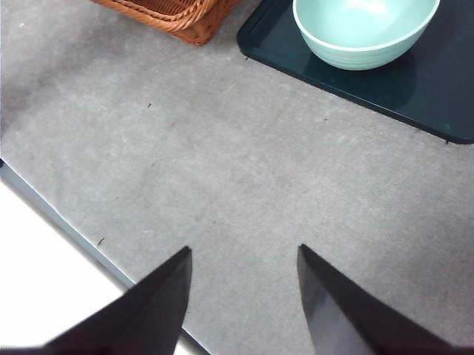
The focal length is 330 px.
Q: State whether the dark tray at (424, 89) appears to the left or right of the gripper in the photo.
A: right
Q: Would moving right or moving left take the gripper away from the teal bowl at (356, 35)?
A: left
Q: In this photo, would you say the dark tray at (424, 89) is down or up from the teal bowl at (356, 35)?
A: down
